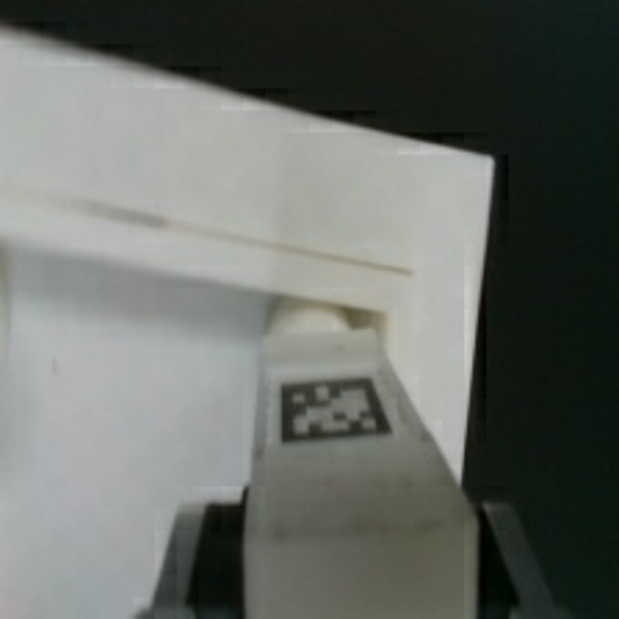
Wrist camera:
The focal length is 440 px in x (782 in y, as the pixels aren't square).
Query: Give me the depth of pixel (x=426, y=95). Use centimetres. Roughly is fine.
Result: Somewhere near 15 centimetres.
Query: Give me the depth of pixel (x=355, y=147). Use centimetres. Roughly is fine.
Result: Somewhere near 12 centimetres.
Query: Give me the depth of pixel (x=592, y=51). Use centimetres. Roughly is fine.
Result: Somewhere near 15 centimetres.
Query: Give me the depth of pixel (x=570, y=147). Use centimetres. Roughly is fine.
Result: Somewhere near 15 centimetres.
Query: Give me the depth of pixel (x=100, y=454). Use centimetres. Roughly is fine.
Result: Somewhere near 15 centimetres.
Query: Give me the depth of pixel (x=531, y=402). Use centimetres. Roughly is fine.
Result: Somewhere near 16 centimetres.
